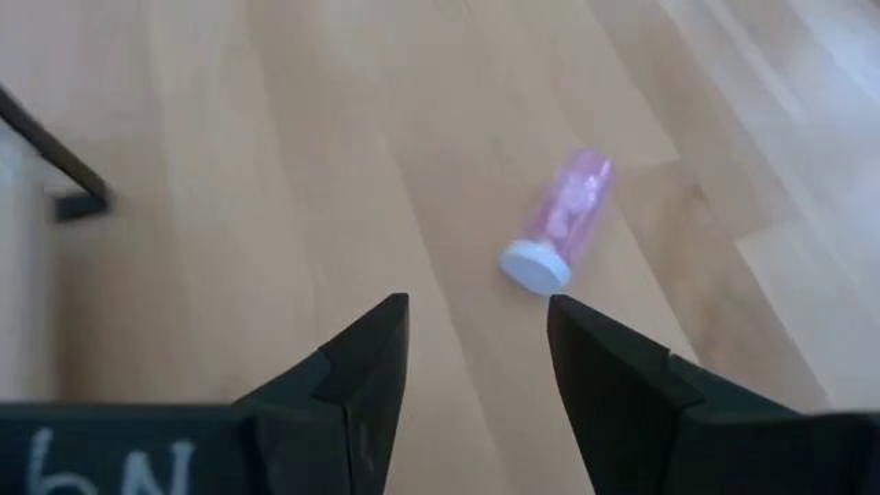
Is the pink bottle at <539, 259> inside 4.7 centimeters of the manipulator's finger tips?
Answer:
No.
